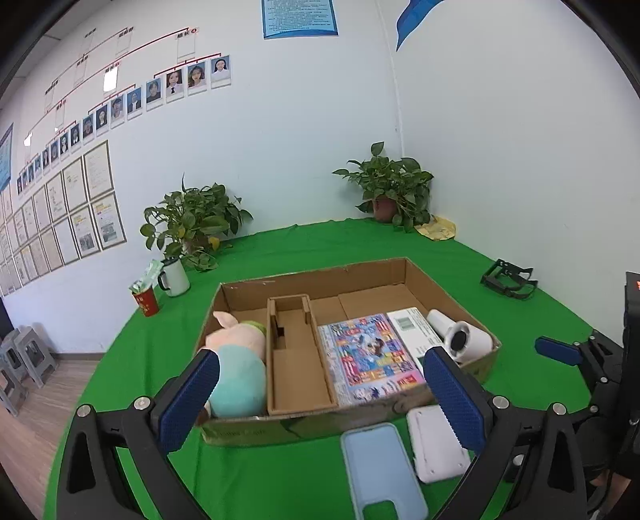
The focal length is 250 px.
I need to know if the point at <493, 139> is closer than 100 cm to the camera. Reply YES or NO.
YES.
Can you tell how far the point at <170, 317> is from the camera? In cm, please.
Roughly 57.0 cm.
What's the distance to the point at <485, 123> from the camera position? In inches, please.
I'd say 20.9 in.
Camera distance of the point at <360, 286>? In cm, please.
Somewhere near 57.3 cm.
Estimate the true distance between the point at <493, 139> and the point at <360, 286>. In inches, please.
Just about 24.7 in.
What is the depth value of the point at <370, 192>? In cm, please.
It's about 104.3 cm away.
